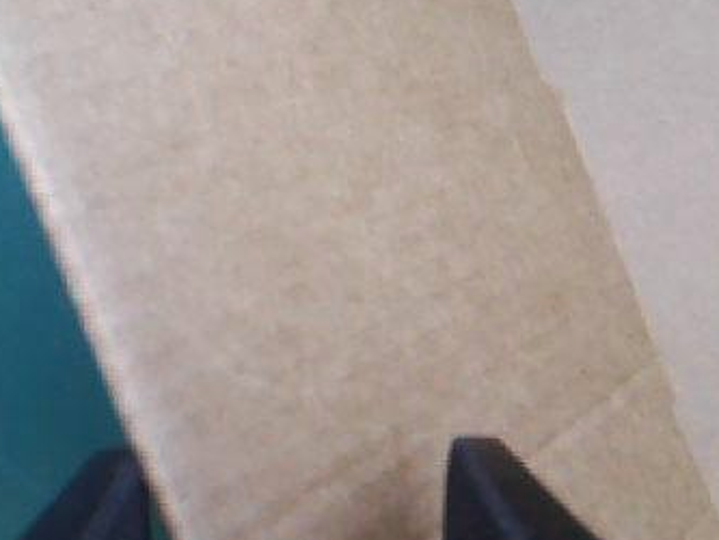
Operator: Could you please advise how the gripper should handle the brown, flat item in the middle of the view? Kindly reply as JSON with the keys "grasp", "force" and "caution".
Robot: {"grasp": "pinch it by an edge", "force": "gentle", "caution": "avoid bending or crushing it"}
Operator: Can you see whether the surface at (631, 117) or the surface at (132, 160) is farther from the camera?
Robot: the surface at (631, 117)
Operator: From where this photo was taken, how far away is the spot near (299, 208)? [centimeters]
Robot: about 13.3 cm
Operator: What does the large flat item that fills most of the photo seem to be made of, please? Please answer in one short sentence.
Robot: It seems to be made of cardboard.
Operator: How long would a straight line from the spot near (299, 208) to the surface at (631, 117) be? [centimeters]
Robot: about 10.1 cm
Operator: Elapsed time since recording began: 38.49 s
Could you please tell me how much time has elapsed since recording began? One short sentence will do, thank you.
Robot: The elapsed time since recording began is 38.49 s.
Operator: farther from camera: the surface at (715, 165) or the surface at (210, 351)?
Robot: the surface at (715, 165)
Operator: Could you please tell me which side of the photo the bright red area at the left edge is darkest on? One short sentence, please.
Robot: The area at the left edge is actually dark teal, not bright red.
